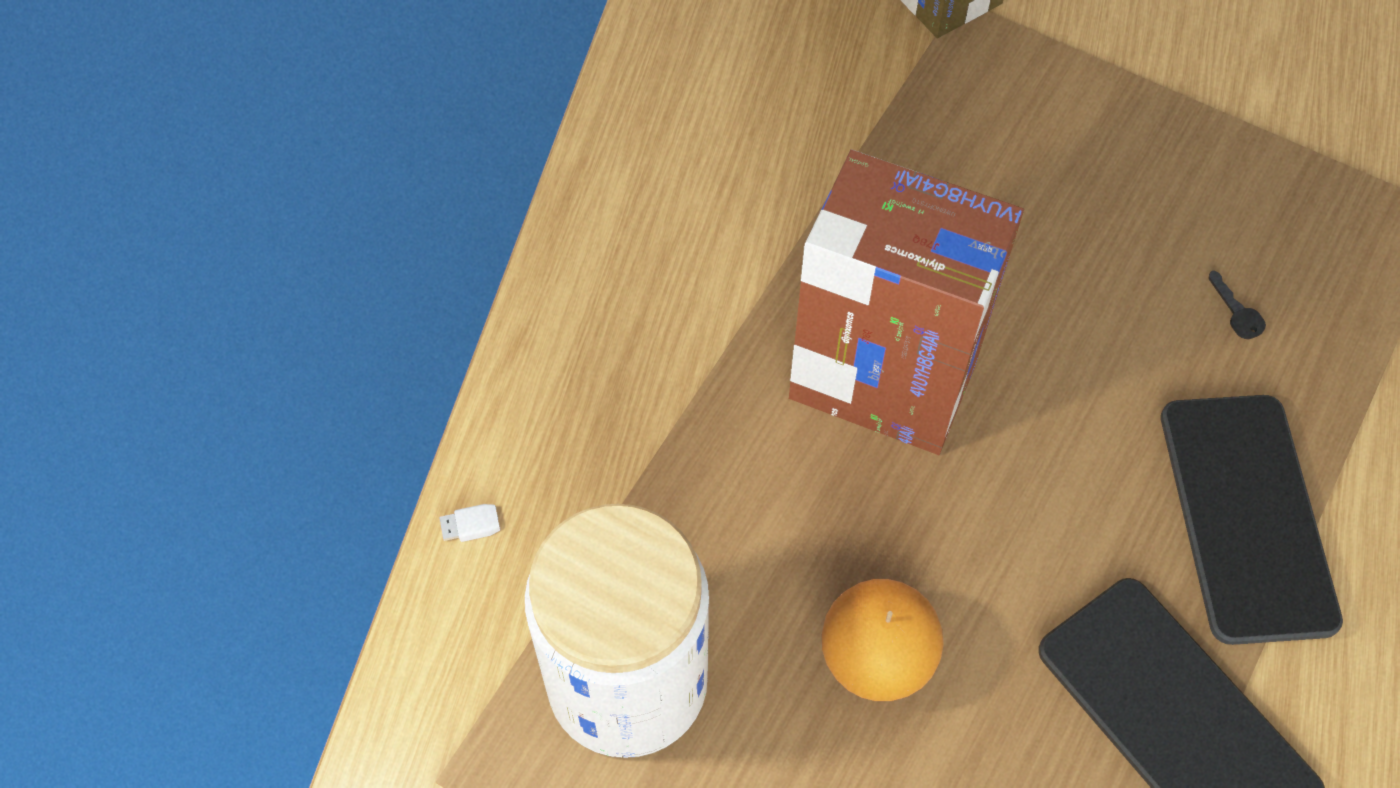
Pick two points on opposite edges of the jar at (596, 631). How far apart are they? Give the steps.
Actual size ≈ 8.2 cm
Endpoints: (530, 631), (707, 631)
Apparent size = 707 − 530 = 177 px
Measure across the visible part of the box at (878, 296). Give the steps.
Actual size ≈ 9.8 cm
Endpoints: (802, 270), (985, 333)
Apparent size = √((985 − 802)² + (333 − 270)²) = 194 px
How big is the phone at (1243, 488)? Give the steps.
Actual size ≈ 14.9 cm
Endpoints: (1222, 397), (1280, 640)
Apparent size = √((1280 − 1222)² + (640 − 397)²) = 250 px
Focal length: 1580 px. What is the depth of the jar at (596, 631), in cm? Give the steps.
Depth = focal length × actual size / apparent size = 1580 × 8.2 / 177 = 73.2 cm
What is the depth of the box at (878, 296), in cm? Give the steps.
Depth = focal length × actual size / apparent size = 1580 × 9.8 / 194 = 79.8 cm
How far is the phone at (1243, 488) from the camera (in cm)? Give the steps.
Depth = focal length × actual size / apparent size = 1580 × 14.9 / 250 = 94.2 cm
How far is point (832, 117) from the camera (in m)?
1.045
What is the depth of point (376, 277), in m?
1.882
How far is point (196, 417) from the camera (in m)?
1.792
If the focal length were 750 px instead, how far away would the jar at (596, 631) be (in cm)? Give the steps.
Depth = focal length × actual size / apparent size = 750 × 8.2 / 177 = 34.7 cm
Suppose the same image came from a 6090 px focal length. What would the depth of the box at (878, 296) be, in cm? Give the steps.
Depth = focal length × actual size / apparent size = 6090 × 9.8 / 194 = 307.6 cm
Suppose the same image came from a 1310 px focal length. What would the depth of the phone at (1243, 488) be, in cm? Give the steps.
Depth = focal length × actual size / apparent size = 1310 × 14.9 / 250 = 78.1 cm
